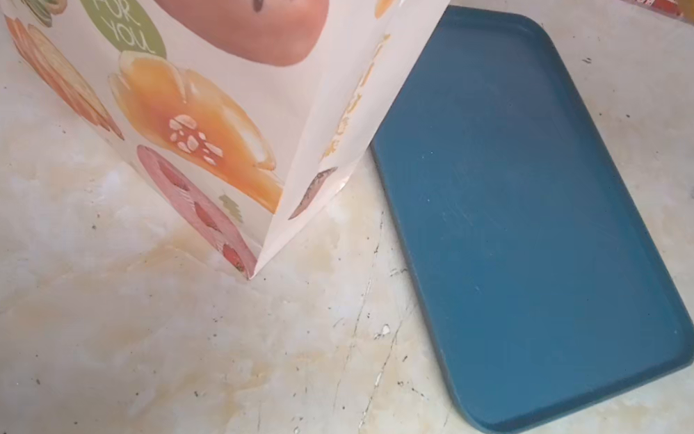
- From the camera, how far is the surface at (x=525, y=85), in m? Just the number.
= 0.493
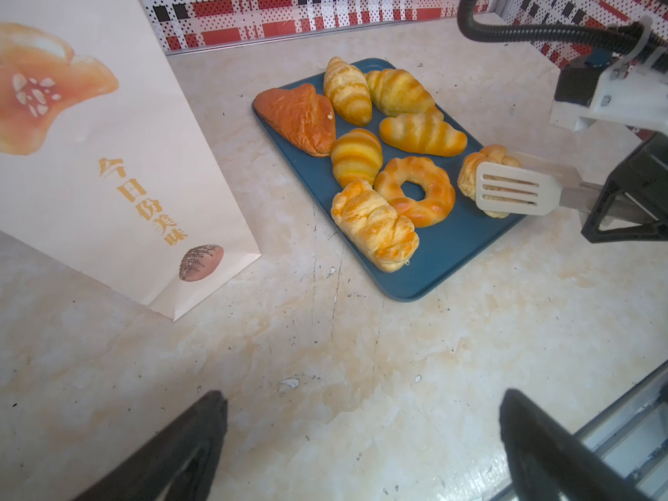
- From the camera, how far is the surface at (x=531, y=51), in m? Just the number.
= 0.572
